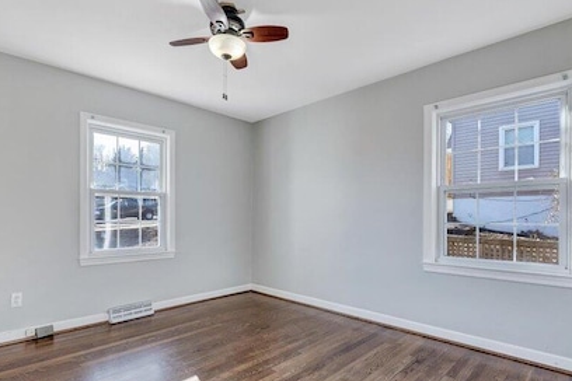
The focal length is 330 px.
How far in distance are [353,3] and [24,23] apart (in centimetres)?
246

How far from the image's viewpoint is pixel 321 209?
4.28 m

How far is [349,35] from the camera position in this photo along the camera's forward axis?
116 inches

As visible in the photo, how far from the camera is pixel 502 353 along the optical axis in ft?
9.29

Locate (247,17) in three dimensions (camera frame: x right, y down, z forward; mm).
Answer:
(-316, -1250, 2599)

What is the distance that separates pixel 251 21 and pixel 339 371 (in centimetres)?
273

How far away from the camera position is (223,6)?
242 centimetres

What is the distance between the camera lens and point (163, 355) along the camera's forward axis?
2537 mm

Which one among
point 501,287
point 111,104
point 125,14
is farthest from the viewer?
point 111,104

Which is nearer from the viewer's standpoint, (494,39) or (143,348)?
(143,348)

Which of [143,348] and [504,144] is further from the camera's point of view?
[504,144]

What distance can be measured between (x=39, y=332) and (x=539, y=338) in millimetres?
4300

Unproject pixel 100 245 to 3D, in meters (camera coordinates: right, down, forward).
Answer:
(-2.07, 0.62, 3.38)

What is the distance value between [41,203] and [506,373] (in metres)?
4.21

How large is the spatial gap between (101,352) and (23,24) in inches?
106

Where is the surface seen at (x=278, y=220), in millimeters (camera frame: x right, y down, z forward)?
(-155, 475, 4790)

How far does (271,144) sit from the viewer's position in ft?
16.4

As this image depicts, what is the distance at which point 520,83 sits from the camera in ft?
9.93

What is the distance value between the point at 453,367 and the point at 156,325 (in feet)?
9.04

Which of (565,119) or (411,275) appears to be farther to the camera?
(411,275)

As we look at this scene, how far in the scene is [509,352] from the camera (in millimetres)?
2813

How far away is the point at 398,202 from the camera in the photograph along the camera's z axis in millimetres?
3599

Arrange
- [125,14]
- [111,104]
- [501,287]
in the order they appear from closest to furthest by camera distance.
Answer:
[125,14], [501,287], [111,104]
